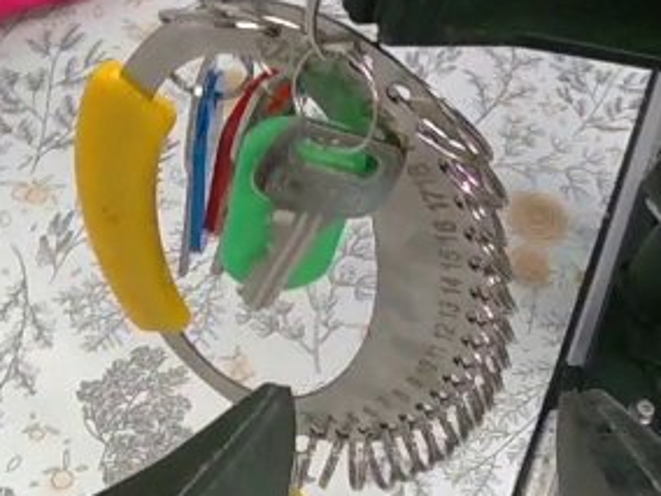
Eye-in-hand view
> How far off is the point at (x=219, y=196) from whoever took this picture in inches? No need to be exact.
7 inches.
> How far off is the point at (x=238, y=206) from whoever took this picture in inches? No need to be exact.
6 inches.
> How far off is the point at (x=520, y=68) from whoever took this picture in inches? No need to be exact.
25 inches.
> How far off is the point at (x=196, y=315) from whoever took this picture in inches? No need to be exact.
19 inches.
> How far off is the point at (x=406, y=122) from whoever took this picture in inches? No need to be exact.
6 inches.
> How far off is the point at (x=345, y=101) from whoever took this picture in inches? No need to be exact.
6 inches.
